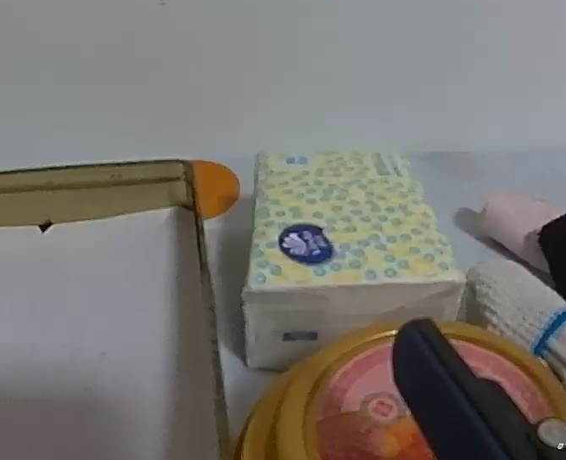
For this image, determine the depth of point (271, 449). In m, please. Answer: 0.14 meters.
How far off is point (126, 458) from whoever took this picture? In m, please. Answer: 0.19 meters.
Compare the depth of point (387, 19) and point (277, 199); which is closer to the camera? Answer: Point (277, 199).
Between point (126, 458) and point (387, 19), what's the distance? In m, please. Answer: 0.36 meters.
